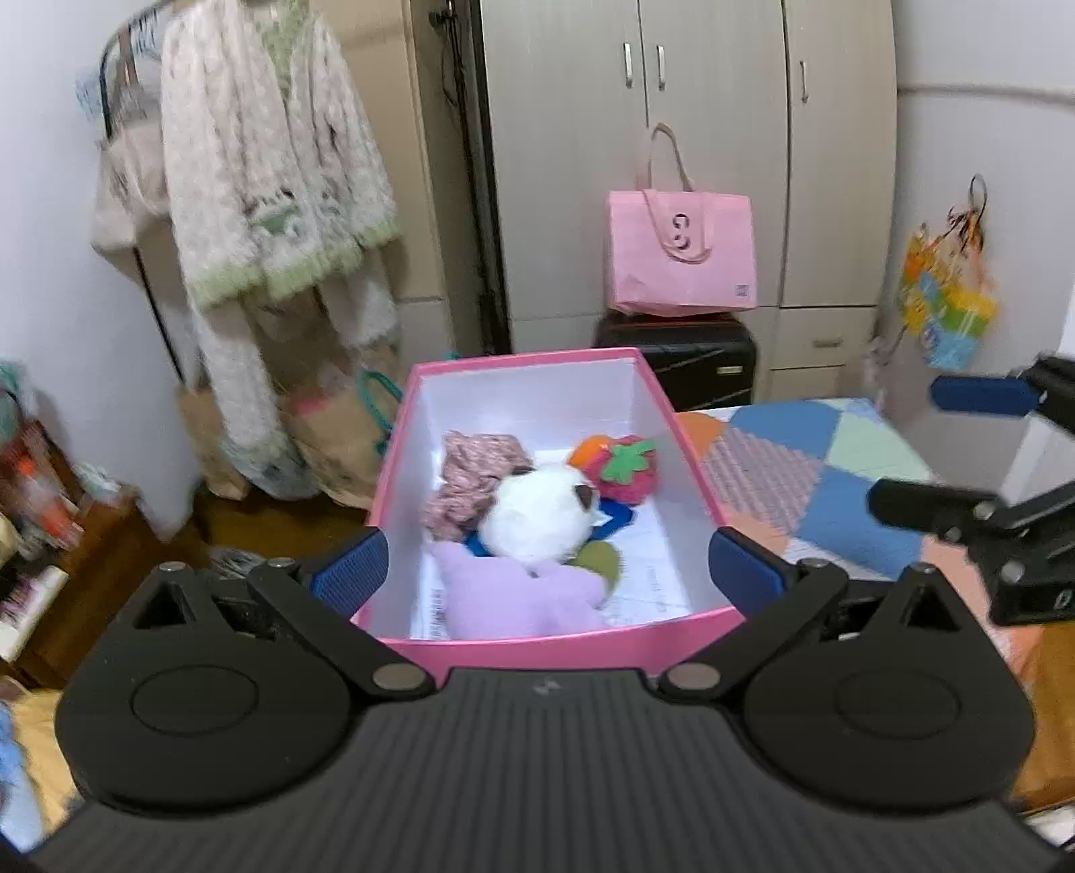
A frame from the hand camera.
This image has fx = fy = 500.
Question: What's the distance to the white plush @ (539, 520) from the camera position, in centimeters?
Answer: Roughly 31.1 centimeters.

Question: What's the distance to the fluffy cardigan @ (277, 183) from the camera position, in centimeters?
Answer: Roughly 72.4 centimeters.

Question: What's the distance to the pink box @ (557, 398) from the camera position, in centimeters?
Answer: Roughly 46.4 centimeters.

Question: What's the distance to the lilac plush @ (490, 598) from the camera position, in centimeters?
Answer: Roughly 28.1 centimeters.

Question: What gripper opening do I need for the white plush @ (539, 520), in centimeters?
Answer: It measures about 6.7 centimeters.

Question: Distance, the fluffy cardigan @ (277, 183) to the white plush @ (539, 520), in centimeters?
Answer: Around 78.0 centimeters, point to point.

